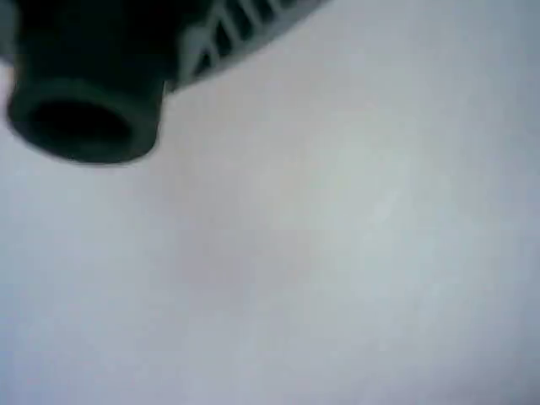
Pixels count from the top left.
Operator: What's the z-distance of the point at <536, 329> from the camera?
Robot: about 19.2 centimetres
